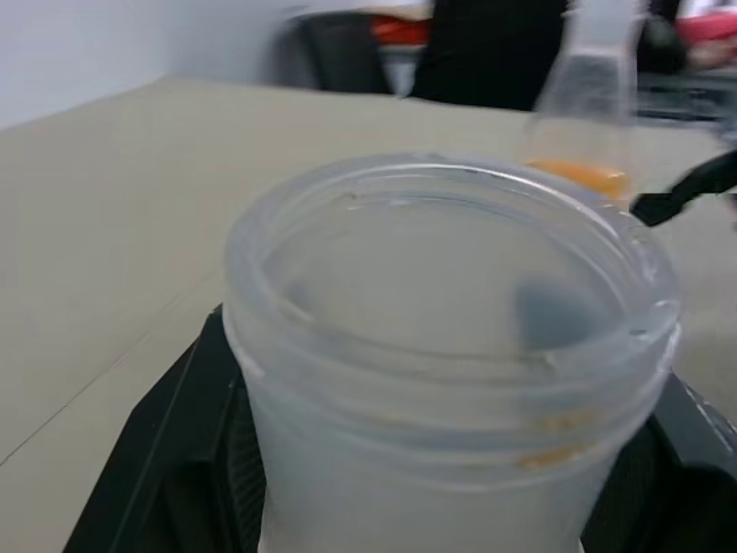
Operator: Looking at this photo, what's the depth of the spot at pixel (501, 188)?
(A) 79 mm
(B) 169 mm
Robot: A
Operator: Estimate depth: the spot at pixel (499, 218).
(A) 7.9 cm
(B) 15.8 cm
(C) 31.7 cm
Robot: A
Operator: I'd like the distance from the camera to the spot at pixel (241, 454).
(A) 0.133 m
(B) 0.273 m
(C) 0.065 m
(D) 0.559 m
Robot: C
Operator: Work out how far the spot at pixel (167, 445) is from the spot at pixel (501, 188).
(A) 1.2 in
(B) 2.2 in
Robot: B
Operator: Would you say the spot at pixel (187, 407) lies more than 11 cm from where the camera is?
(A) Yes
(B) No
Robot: B
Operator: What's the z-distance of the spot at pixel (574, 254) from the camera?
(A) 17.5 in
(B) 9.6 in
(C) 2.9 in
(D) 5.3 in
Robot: C
